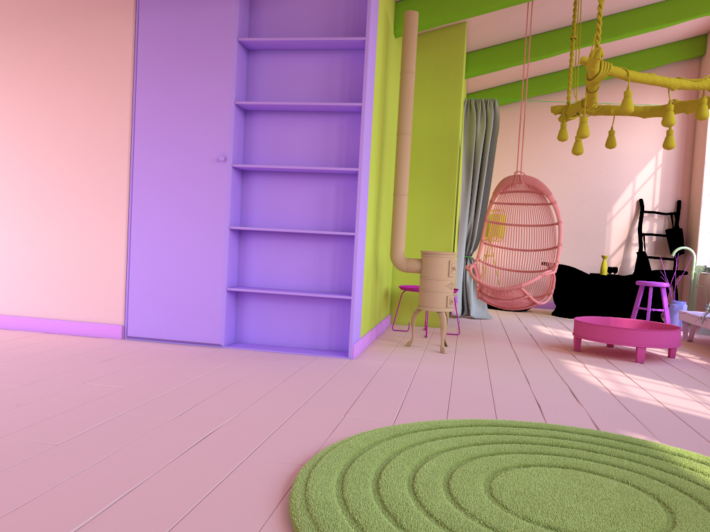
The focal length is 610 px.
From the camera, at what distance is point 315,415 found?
305cm

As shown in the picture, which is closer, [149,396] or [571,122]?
[149,396]

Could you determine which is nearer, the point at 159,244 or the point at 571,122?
the point at 159,244

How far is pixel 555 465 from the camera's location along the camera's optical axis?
7.81 ft

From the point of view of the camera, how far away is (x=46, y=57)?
16.1ft

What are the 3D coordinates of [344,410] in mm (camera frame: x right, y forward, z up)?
(-55, 3163, -707)

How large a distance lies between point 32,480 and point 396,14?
4.88 metres

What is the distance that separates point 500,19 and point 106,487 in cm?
616

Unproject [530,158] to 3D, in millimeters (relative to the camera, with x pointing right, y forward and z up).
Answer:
(2711, 9485, 1773)

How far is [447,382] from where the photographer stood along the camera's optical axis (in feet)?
13.0

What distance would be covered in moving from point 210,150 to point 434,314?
308cm

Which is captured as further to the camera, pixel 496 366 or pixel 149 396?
pixel 496 366

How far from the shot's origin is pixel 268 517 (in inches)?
75.2

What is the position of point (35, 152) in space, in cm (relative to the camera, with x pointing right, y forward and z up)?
(-257, 495, 97)

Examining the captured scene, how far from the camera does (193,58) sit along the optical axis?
183 inches

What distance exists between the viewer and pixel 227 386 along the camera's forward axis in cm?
354

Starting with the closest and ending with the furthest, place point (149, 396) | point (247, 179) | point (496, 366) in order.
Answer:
point (149, 396) < point (496, 366) < point (247, 179)

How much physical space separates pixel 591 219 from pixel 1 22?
7907mm

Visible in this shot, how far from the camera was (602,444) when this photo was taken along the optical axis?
2.67 m

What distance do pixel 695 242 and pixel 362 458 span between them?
8.15 m

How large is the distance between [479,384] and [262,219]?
2.12 m

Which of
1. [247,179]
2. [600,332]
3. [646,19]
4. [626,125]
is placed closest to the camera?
[247,179]

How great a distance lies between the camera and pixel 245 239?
490cm
